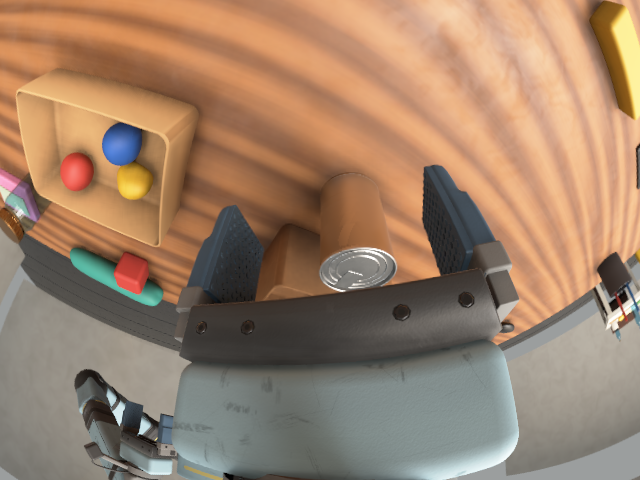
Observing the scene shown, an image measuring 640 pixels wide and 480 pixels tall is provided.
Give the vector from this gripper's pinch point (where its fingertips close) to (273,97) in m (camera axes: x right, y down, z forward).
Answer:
(-0.045, -0.100, 0.048)

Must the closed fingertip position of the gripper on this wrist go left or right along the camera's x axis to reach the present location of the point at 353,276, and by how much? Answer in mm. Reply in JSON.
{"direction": "right", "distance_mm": 20}

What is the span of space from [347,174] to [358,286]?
0.10 metres

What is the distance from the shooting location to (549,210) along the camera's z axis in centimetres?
25.5

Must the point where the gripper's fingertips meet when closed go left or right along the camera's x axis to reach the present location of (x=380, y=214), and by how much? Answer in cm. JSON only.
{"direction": "right", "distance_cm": 4.4}

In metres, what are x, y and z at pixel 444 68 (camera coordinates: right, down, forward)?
(0.100, -0.138, 0.152)

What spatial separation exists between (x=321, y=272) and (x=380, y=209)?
0.07 metres

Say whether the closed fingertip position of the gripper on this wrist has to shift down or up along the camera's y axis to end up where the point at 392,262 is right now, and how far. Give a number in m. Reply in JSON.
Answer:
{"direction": "down", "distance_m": 0.032}

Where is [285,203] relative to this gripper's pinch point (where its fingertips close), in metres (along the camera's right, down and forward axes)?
(-0.044, -0.024, 0.134)

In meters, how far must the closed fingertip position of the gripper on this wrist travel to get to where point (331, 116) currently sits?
0.11

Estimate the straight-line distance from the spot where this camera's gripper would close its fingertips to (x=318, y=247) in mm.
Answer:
154

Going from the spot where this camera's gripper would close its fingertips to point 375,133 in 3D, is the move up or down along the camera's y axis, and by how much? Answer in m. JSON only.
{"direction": "up", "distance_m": 0.078}

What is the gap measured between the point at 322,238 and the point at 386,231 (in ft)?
0.17

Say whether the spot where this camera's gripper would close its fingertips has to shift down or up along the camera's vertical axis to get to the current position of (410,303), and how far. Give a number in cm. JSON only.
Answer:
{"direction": "down", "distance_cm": 3.1}

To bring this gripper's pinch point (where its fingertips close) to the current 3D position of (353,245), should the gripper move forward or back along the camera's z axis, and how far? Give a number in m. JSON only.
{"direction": "forward", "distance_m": 0.043}

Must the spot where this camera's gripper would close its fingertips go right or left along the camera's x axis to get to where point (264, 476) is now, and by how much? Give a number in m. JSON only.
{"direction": "left", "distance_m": 0.020}

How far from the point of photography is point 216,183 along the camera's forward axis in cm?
24.3

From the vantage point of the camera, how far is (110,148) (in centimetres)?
15.6

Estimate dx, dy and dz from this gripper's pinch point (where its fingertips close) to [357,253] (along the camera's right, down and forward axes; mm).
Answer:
(20, 25, 51)

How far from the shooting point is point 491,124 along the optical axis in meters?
0.18
